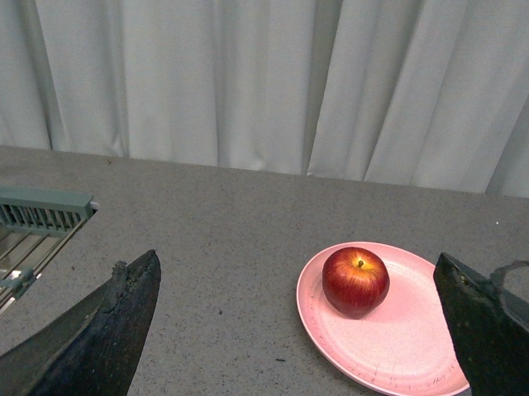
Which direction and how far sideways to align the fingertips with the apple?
Right by 3.8 in
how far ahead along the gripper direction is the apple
Approximately 8.2 in
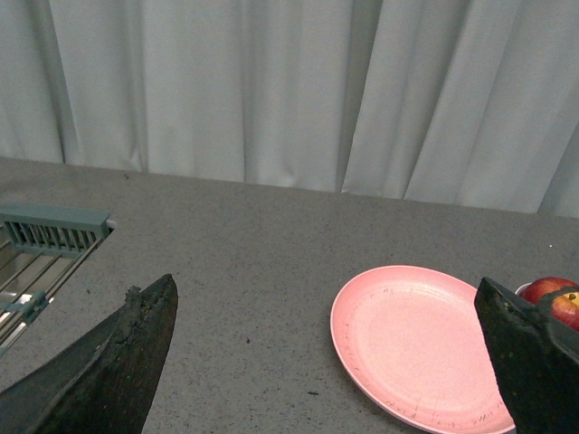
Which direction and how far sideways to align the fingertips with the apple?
Right by 12.0 in
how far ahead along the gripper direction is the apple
Approximately 8.8 in
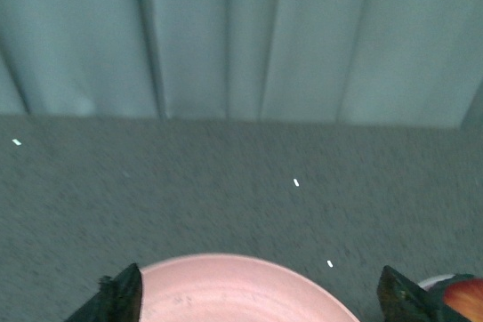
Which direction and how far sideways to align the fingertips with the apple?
Right by 5.4 in
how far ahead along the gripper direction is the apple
Approximately 2.8 in
